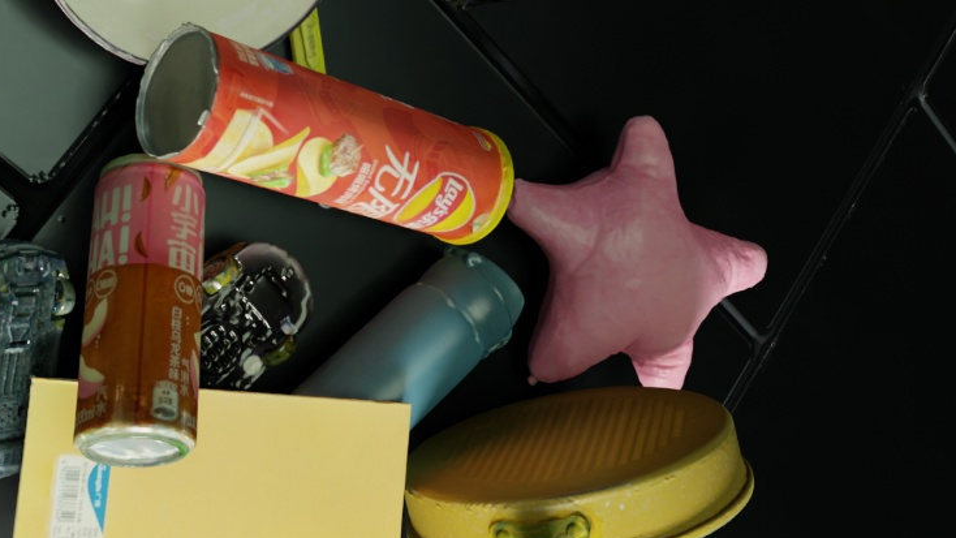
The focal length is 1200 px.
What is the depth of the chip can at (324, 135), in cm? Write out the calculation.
Edges: (140, 80), (507, 202)
Real size parallel to the image plane ≈ 21.0 cm
Size in the image = √((507 − 140)² + (202 − 80)²) = 387 px
Depth = focal length × real size ÷ size in the image = 1200 × 21.0 ÷ 387 = 65.1 cm
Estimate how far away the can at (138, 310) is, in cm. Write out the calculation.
Edges: (154, 157), (132, 467)
Real size parallel to the image plane ≈ 15.3 cm
Size in the image = √((154 − 132)² + (467 − 157)²) = 311 px
Depth = focal length × real size ÷ size in the image = 1200 × 15.3 ÷ 311 = 59.0 cm
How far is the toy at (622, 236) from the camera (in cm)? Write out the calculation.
Edges: (640, 115), (642, 386)
Real size parallel to the image plane ≈ 17.5 cm
Size in the image = √((642 − 640)² + (386 − 115)²) = 271 px
Depth = focal length × real size ÷ size in the image = 1200 × 17.5 ÷ 271 = 77.5 cm
